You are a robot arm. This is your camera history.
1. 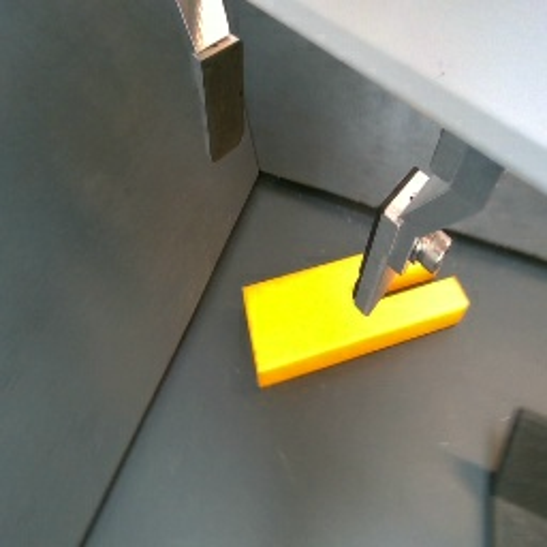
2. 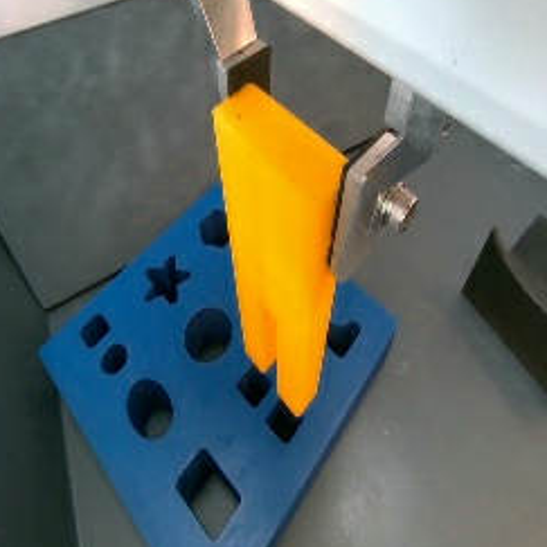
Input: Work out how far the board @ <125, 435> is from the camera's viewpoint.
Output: Estimated at 27.2cm.
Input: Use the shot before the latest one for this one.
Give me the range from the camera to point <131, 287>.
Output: About 21.7cm.
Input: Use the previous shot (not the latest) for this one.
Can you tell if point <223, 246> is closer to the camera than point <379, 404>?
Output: No.
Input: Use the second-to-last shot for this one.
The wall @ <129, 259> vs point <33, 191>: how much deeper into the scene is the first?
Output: The wall @ <129, 259> is farther by 3.3cm.
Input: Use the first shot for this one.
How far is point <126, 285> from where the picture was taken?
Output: 21.5cm, roughly.
